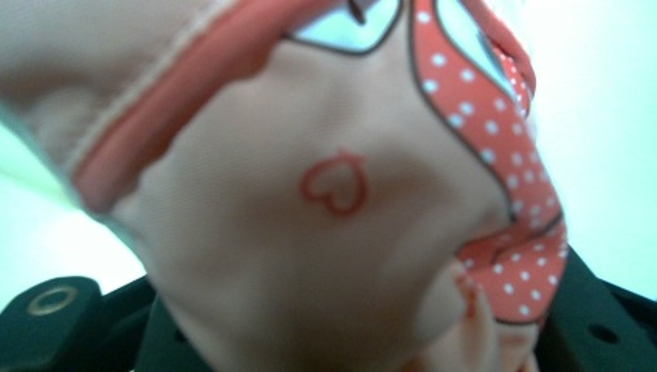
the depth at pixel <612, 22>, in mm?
Close to 363 millimeters.
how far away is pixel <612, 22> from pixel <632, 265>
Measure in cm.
Just about 26.3 centimeters.
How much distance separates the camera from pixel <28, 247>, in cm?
That's 27.8 centimeters.
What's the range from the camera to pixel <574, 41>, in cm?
35.5 centimeters from the camera.
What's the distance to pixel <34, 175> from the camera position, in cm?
It's about 29.6 centimeters away.
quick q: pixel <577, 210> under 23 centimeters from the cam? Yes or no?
no
